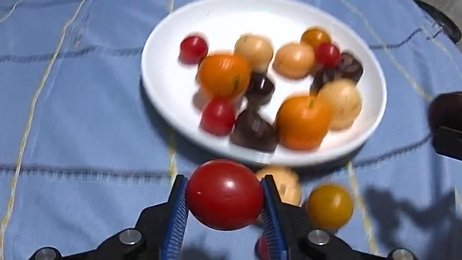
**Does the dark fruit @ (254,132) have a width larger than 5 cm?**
no

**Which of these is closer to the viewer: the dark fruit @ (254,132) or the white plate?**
dark fruit

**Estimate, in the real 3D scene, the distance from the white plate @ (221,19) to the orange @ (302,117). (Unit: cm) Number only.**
19.6

